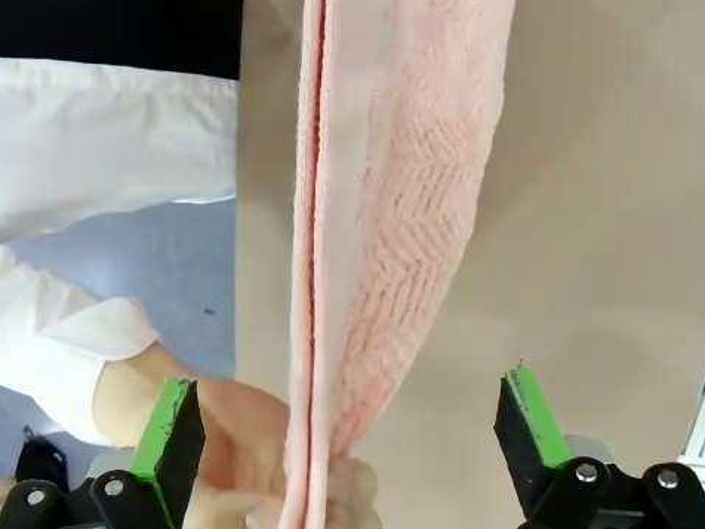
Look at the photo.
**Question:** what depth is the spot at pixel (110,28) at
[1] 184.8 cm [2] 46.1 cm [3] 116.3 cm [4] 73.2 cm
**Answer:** 2

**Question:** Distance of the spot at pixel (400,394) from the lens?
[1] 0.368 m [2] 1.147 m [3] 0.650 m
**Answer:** 3

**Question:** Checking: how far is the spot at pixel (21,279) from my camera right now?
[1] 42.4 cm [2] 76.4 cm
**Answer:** 1

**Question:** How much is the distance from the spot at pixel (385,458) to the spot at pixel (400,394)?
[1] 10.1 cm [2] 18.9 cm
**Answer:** 1

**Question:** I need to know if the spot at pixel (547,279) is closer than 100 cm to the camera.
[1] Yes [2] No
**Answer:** 1

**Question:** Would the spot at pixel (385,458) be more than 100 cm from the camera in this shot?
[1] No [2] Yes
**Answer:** 1

